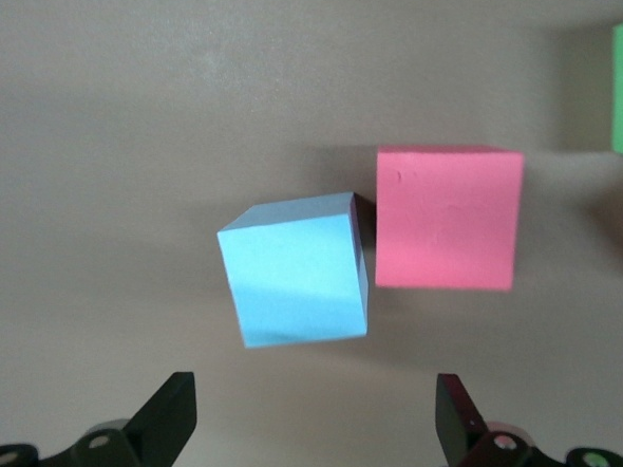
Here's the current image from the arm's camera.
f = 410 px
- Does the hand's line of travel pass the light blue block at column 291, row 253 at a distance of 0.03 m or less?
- nope
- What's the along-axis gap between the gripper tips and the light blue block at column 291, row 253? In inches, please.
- approx. 0.8 in
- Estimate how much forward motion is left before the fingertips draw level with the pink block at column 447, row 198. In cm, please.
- approx. 1.4 cm
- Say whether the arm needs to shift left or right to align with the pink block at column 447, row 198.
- right
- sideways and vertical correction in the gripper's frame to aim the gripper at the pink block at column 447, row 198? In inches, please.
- right by 2.1 in, up by 3.1 in
